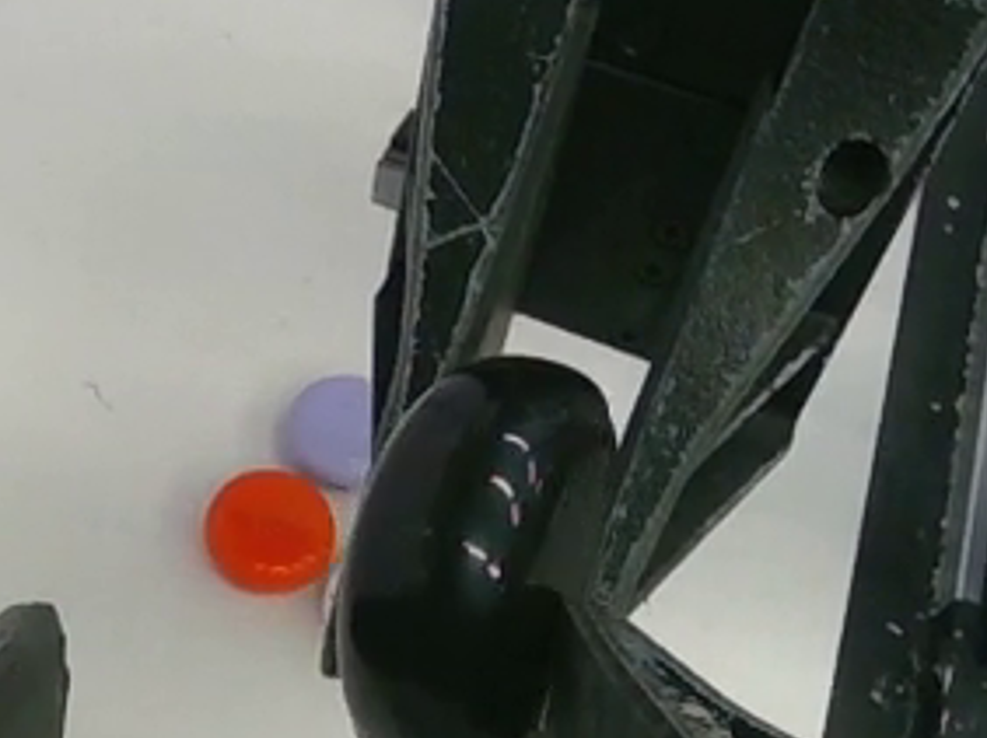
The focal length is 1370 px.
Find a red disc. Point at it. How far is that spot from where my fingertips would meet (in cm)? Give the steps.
Where the fingertips would meet: pixel (300, 625), depth ≈ 14.9 cm
Red disc: pixel (274, 536), depth ≈ 50.7 cm
Ahead = object depth − fingertip depth = 50.7 − 14.9 = 35.8 cm
Right of the fingertips ≈ -1.5 cm
Down from the fingertips ≈ 1.3 cm
Straight-line distance = √(ahead² + right² + down²) = √(35.8² + (-1.5)² + 1.3²) = 35.9 cm
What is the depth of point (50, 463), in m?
0.53
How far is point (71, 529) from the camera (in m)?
0.52
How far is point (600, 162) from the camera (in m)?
0.20
